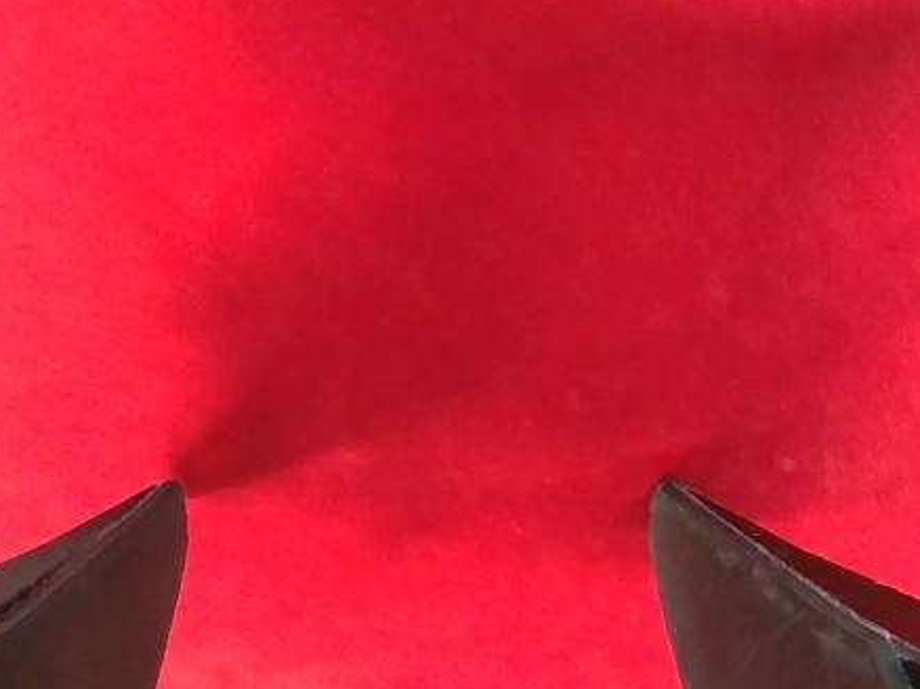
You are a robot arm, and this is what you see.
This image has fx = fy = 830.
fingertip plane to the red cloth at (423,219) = 2 centimetres.
